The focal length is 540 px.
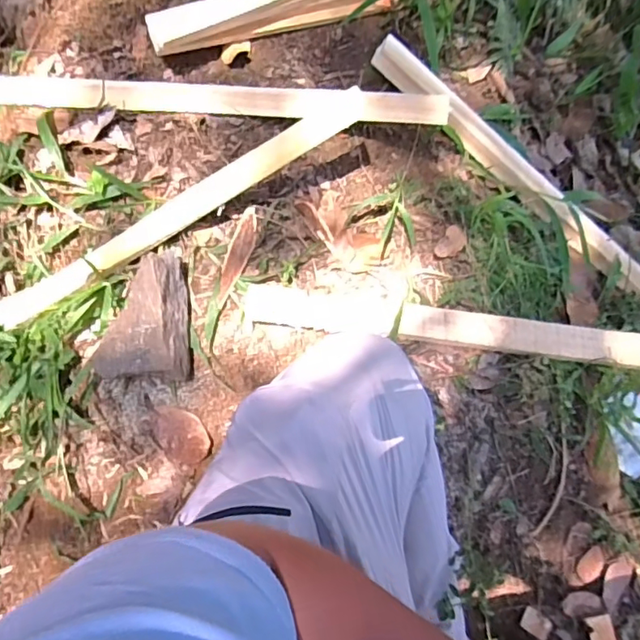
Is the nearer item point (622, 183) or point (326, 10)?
point (326, 10)

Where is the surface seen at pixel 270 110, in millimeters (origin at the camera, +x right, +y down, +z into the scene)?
(-70, -300, 772)

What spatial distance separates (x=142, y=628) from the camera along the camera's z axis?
19.5 cm

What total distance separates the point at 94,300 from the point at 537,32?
1.133m

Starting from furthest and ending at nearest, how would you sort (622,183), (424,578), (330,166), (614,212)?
(622,183), (614,212), (330,166), (424,578)

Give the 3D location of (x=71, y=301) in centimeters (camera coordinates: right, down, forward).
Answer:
(-35.2, -2.6, 76.5)

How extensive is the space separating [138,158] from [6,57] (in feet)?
2.020

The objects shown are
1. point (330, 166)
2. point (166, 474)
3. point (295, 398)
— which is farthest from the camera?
point (330, 166)

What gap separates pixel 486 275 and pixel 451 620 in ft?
1.583

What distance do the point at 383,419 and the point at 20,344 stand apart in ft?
1.810

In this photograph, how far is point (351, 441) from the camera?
1.814 feet

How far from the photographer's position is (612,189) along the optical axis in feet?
3.547

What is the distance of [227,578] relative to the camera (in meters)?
0.251

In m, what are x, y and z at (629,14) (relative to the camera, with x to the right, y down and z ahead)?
(0.805, -0.792, 1.401)

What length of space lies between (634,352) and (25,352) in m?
0.958

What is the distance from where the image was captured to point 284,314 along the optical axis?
0.768 m

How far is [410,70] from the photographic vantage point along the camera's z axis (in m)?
0.809

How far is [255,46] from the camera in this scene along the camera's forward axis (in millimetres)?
855

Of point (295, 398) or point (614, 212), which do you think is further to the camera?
point (614, 212)

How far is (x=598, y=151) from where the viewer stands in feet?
3.541

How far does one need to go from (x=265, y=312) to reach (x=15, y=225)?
1.330 feet

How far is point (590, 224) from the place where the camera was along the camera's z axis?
0.959 metres

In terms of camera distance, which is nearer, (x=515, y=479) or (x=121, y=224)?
(x=121, y=224)
